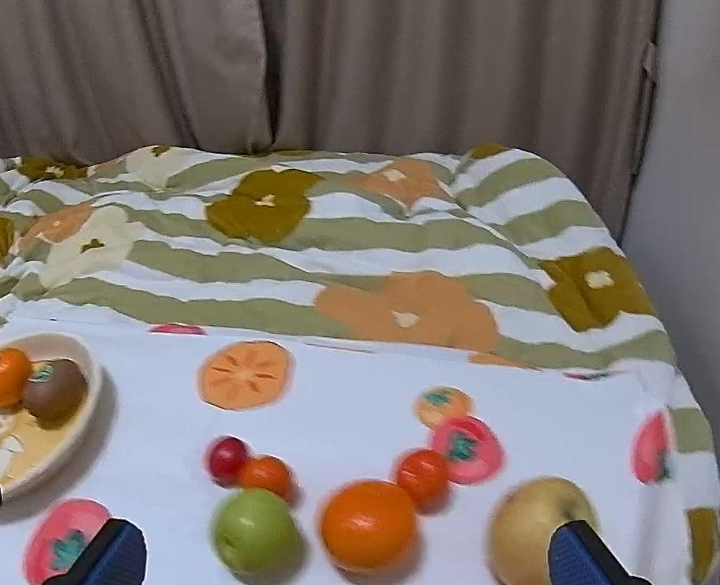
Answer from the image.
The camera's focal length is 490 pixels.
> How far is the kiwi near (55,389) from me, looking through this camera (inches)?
13.4
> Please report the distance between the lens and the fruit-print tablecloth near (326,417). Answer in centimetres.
36.6
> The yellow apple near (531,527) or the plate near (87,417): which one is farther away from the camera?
plate
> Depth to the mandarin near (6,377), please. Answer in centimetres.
34.6
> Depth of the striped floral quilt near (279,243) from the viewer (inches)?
36.7
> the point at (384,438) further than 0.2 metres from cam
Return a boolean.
true
